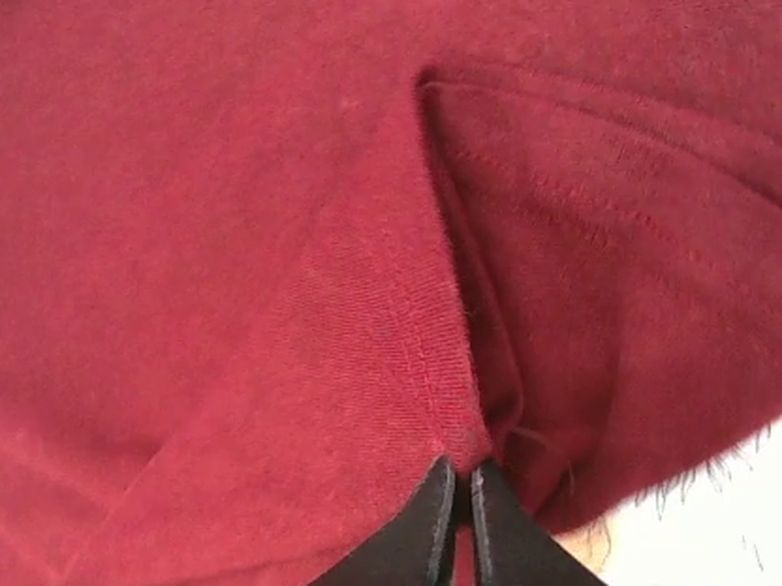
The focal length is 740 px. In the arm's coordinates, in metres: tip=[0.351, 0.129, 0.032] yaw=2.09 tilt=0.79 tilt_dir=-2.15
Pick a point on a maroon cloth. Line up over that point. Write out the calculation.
Maroon cloth: pixel (264, 215)
Going straight down, the gripper lands at: (498, 450)
Gap right in the image ≈ -0.061 m
Gap up in the image ≈ 0.052 m
Image right, in the arm's axes = (cos(yaw), sin(yaw)) = (cos(2.09), sin(2.09)) = (-0.496, 0.868)
Image up, in the arm's axes = (-sin(yaw), cos(yaw)) = (-0.868, -0.496)
Move = gap right × image right + gap up × image up = -0.061 × (-0.496, 0.868) + 0.052 × (-0.868, -0.496) = (-0.015, -0.079) m
Target = tip + move = (0.351, 0.129) + (-0.015, -0.079) = (0.336, 0.050) m
Length of the move = √((-0.015)² + (-0.079)²) = 0.080 m
Lined up before the move (within 0.02 m)? 0.080 ≥ 0.02, so no
